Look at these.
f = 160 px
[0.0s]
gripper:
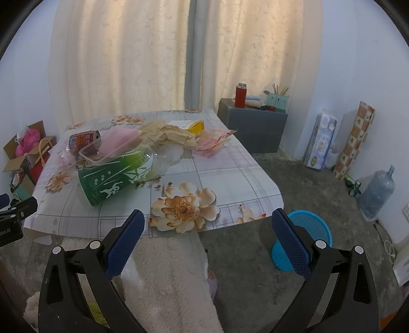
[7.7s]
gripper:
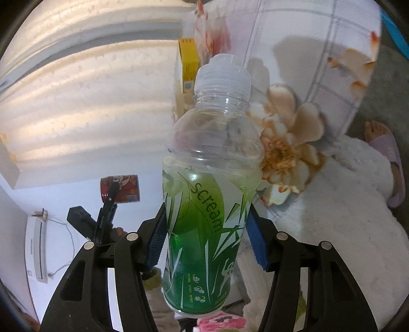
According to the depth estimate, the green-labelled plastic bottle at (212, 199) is 0.082 m from the camera.
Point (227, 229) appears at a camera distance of 0.087 m.
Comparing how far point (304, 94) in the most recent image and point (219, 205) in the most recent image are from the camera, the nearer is point (219, 205) in the most recent image.
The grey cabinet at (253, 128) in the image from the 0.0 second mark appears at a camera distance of 1.271 m.
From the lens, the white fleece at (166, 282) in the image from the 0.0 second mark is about 0.154 m away.
